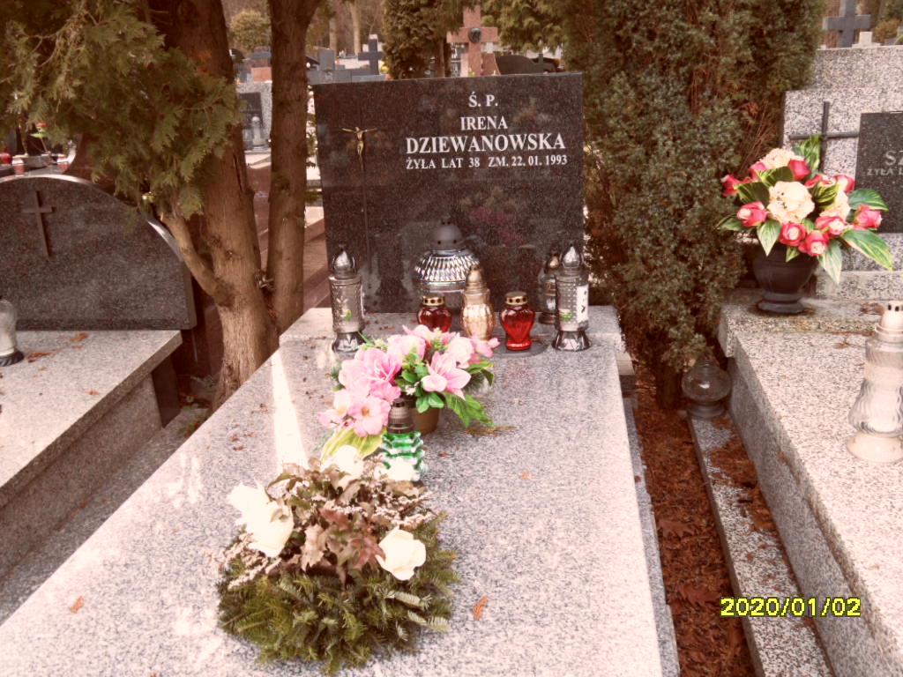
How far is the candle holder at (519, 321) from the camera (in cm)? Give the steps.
Edges: (517, 291), (517, 351)
Actual size ≈ 16.4 cm
Size in the image = 351 - 291 = 60 px
Focal length ≈ 840 px
Depth = focal length * actual size / size in the image = 840 * 16.4 / 60 = 229.6 cm
